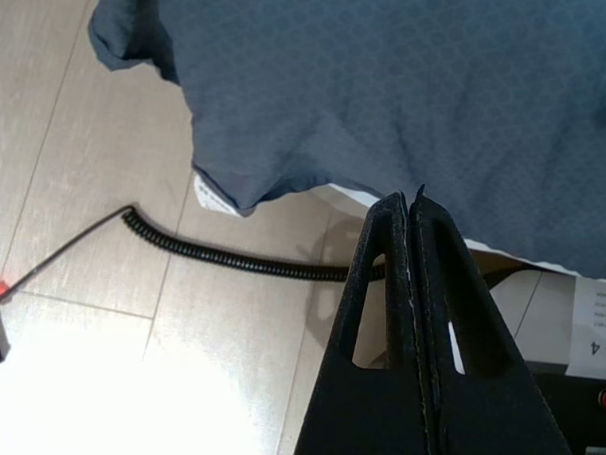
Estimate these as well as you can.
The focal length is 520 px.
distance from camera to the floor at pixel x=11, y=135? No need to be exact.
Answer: ~707 millimetres
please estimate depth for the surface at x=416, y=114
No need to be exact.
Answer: ~224 millimetres
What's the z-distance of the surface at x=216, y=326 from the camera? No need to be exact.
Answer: ~727 millimetres
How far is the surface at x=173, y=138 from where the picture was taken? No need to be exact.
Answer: ~726 millimetres
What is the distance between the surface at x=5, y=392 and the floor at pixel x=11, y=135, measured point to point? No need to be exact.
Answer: ~334 millimetres
